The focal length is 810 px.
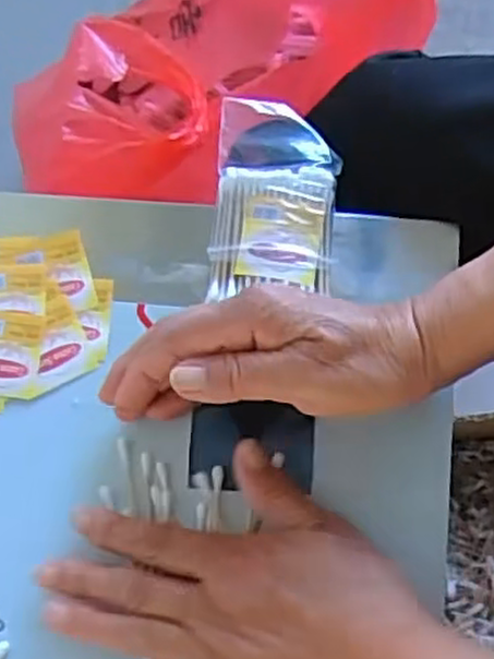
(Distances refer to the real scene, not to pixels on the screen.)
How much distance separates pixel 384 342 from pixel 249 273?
0.317 ft

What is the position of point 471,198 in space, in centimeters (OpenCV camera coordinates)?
(11.1, -6.5, 39.9)

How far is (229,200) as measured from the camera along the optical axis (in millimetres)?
419

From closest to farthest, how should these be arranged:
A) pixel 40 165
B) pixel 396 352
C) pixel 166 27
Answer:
pixel 396 352
pixel 40 165
pixel 166 27

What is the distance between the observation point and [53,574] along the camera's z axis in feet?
1.212

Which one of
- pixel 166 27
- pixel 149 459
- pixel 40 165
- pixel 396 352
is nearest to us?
pixel 396 352

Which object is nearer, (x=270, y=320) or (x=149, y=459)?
(x=270, y=320)

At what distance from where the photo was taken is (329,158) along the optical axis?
1.391 feet

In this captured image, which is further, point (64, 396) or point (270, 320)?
point (64, 396)

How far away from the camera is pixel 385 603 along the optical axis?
12.76 inches

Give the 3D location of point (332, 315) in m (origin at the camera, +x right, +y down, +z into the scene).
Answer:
(0.035, -0.006, 0.332)

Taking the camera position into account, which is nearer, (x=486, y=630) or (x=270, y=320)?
(x=270, y=320)

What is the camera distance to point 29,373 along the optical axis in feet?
1.344

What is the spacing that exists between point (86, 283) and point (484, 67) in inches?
9.07

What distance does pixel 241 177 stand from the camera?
1.372ft

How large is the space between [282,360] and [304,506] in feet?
0.237

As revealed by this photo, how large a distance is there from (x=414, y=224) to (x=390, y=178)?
2.6cm

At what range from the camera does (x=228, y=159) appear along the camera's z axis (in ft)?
1.419

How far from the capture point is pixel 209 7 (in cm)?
80.5

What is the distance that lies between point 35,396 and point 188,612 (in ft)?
0.437

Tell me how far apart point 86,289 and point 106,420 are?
70 millimetres

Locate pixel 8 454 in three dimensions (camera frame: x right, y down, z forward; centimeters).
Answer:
(-11.8, 6.2, 40.3)

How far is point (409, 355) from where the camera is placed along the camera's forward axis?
33.3cm
